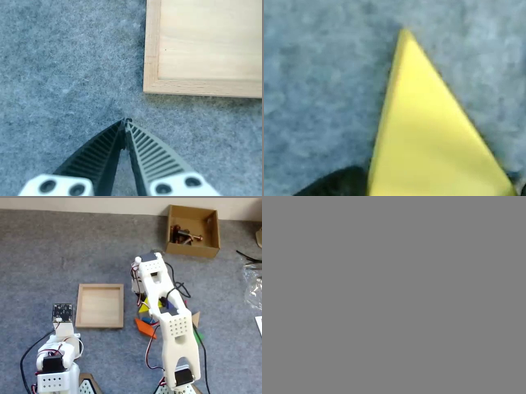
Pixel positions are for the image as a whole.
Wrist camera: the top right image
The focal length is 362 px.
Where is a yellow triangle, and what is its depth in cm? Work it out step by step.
Position in the image: (429, 170)
Edge pixels: (371, 158), (515, 189)
Apparent span = √((515 − 371)² + (189 − 158)²) = 147 px
True span ≈ 4.5 cm
Distance = focal length × true span ÷ apparent span = 362 × 4.5 ÷ 147 = 11.1 cm
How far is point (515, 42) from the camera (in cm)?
9.4
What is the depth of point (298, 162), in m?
0.11
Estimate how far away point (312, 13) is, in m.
0.09
